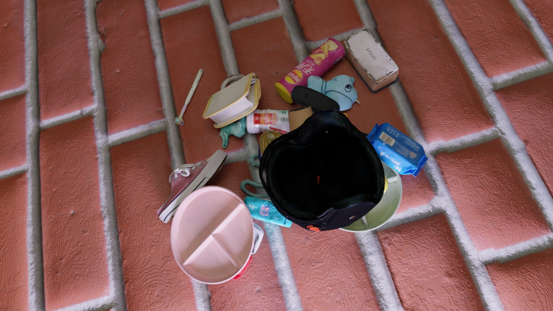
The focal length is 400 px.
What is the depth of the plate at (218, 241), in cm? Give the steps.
Edge pixels: (213, 185), (213, 284)
Actual size across the line of sight ≈ 23.6 cm
Apparent size = 284 − 185 = 99 px
Depth = focal length × actual size / apparent size = 400 × 23.6 / 99 = 95.4 cm
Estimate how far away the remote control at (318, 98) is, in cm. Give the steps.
Edge pixels: (293, 88), (339, 111)
Actual size across the line of sight ≈ 13.3 cm
Apparent size = √((339 − 293)² + (111 − 88)²) = 51 px
Depth = focal length × actual size / apparent size = 400 × 13.3 / 51 = 104.3 cm
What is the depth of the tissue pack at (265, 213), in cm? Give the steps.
Edge pixels: (244, 199), (291, 226)
Actual size across the line of sight ≈ 13.3 cm
Apparent size = √((291 − 244)² + (226 − 199)²) = 54 px
Depth = focal length × actual size / apparent size = 400 × 13.3 / 54 = 98.5 cm
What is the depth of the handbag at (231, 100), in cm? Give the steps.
Edge pixels: (202, 117), (260, 85)
Actual size across the line of sight ≈ 18.3 cm
Apparent size = √((260 − 202)² + (117 − 85)²) = 66 px
Depth = focal length × actual size / apparent size = 400 × 18.3 / 66 = 110.9 cm
